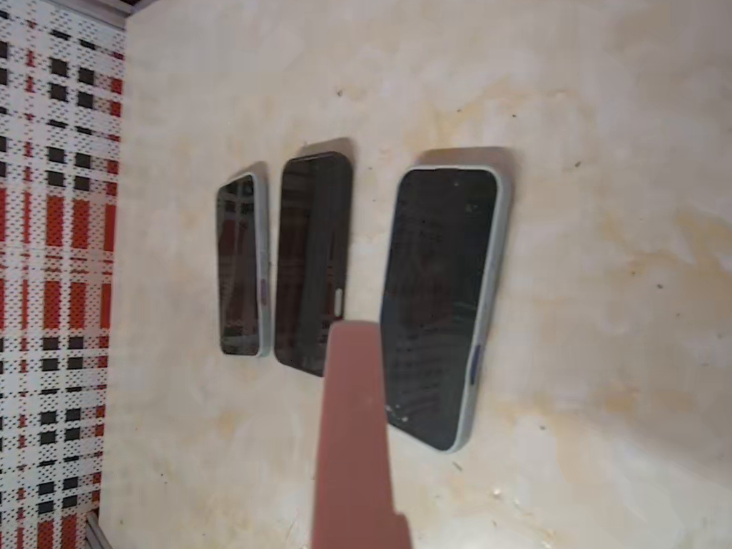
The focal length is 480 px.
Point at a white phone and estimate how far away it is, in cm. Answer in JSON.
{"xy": [243, 204], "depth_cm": 41.7}
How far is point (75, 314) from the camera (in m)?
0.737
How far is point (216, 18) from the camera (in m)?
0.473
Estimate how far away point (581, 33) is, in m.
0.224
